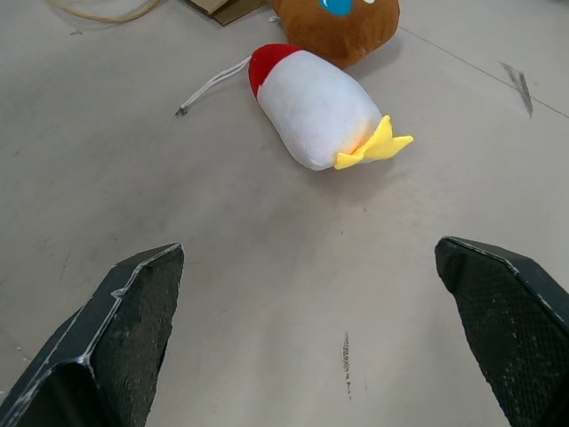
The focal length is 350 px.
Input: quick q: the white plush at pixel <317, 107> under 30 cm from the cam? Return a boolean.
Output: true
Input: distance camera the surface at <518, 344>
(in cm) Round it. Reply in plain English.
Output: Somewhere near 7 cm.
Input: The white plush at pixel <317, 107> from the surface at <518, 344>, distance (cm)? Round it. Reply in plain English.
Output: Close to 16 cm.
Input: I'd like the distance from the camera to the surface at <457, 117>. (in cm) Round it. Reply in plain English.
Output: Somewhere near 27 cm.
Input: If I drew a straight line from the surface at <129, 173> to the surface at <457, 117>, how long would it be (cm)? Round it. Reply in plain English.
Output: Straight line: 24 cm.
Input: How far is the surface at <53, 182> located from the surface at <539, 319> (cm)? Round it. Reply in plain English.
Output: roughly 23 cm
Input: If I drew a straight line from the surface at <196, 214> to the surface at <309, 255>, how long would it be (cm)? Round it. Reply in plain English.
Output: Just about 7 cm.
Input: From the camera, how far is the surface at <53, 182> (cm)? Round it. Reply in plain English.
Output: I'd estimate 20 cm.
